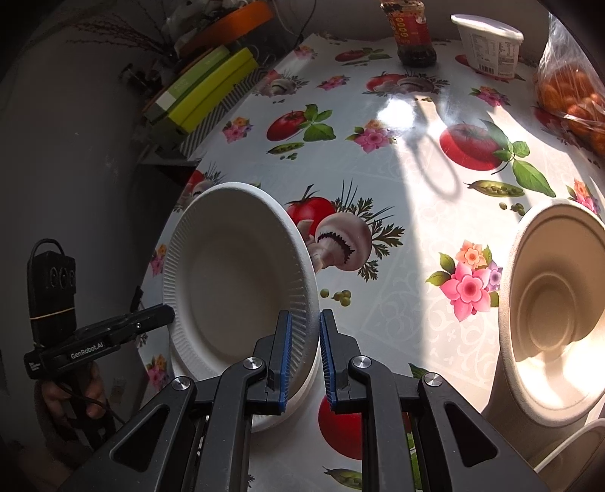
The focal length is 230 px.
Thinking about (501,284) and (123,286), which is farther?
(123,286)

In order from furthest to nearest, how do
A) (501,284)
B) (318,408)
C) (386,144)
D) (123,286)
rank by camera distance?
1. (123,286)
2. (386,144)
3. (318,408)
4. (501,284)

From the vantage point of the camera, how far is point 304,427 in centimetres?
14.3

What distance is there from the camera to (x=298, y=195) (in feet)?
0.763

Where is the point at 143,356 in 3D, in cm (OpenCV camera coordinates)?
(-23.7, 14.8, 26.4)

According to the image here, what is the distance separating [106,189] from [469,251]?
1181mm

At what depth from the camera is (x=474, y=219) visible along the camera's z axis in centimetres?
14.2

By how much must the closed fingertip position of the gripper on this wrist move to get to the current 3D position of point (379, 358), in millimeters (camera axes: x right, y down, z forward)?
(52, 33, 13)

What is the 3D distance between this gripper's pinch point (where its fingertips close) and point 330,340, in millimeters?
37

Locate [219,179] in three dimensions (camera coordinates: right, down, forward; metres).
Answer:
(-0.125, -0.117, 0.323)

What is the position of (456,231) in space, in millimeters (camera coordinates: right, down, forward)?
(117, -19, 147)

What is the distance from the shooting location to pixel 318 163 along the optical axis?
23.7 centimetres

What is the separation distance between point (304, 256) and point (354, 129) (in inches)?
7.54

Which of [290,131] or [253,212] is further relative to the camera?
[290,131]

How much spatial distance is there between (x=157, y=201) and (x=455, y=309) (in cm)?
118.9

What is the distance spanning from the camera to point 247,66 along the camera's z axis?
1.411 feet

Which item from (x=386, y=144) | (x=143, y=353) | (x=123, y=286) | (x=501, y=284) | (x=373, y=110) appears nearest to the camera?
(x=501, y=284)

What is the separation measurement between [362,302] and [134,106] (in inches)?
45.95

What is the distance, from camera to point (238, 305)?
0.165 metres

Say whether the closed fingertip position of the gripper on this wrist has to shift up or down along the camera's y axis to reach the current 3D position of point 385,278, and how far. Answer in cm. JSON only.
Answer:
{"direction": "up", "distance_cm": 2.1}

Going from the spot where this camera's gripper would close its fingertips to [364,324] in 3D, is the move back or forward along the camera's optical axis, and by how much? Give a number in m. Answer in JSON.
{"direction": "forward", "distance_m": 0.027}

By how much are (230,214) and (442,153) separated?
19.7 centimetres

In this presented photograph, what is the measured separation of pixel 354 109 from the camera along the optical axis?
0.250m

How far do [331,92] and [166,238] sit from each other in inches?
13.71

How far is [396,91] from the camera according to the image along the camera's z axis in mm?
232

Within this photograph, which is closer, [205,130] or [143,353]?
[143,353]

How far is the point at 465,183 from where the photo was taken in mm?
154
